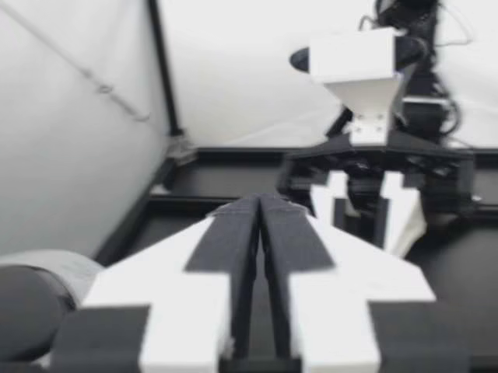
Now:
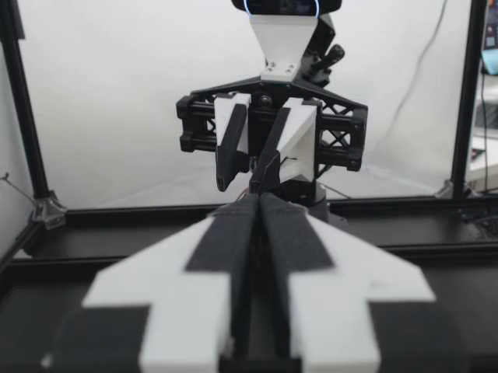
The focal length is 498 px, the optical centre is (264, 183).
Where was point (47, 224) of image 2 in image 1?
[179, 160]
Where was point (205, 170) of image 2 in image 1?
[327, 111]
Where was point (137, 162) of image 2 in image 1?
[261, 102]
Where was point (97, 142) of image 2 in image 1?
[224, 82]
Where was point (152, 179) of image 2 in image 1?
[275, 118]
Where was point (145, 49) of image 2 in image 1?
out of view
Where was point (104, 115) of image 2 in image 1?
[232, 56]
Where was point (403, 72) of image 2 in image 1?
out of view
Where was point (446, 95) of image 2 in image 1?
out of view
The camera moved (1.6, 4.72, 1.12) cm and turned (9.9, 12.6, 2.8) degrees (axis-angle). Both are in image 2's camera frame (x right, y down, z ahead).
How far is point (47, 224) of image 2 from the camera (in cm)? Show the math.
In image 1: (179, 160)
Lens distortion: small
With the camera's turn undone = (179, 160) rotated by (-9.9, -12.6, -2.8) degrees = (60, 255)
Disparity in y = 255 - 224 = 31 px
Pixels from centre = 255 - 183 = 72 px
Depth = (focal length * move down - pixels from centre * move ahead) / disparity = (498 * 4.72 - 72 * 1.12) / 31 = (2350.56 - 80.64) / 31 = 2269.92 / 31 = 73.2 cm
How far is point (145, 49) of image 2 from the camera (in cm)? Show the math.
In image 1: out of view, so can't triangulate
Depth by eye: about 77.2 cm
